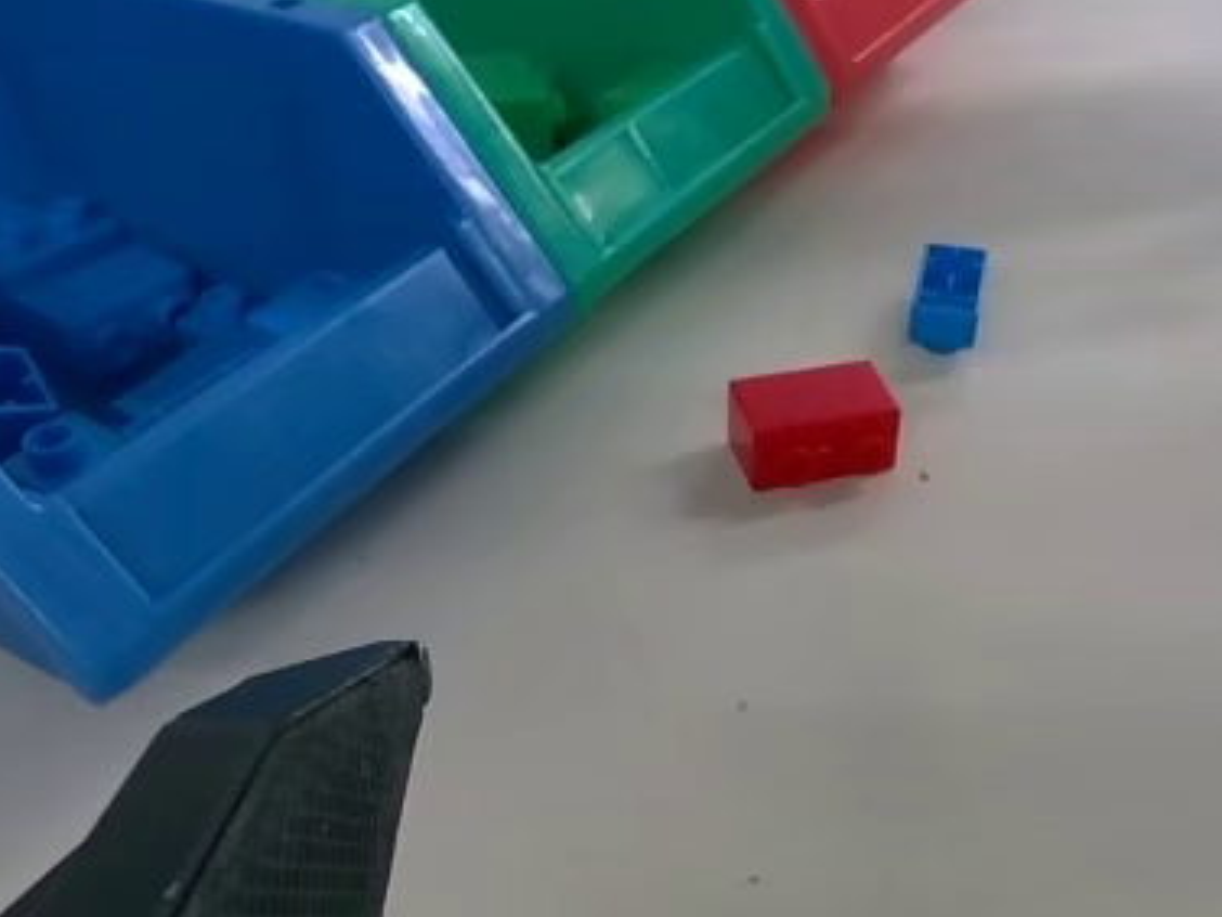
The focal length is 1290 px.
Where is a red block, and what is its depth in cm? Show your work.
Position in the image: (807, 427)
Endpoints: (806, 368), (822, 478)
Apparent size = √((822 − 806)² + (478 − 368)²) = 111 px
Real size ≈ 2.3 cm
Distance = focal length × real size ÷ apparent size = 1290 × 2.3 ÷ 111 = 26.7 cm
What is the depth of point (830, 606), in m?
0.24
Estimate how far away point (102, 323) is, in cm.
28.0
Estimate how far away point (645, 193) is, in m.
0.29
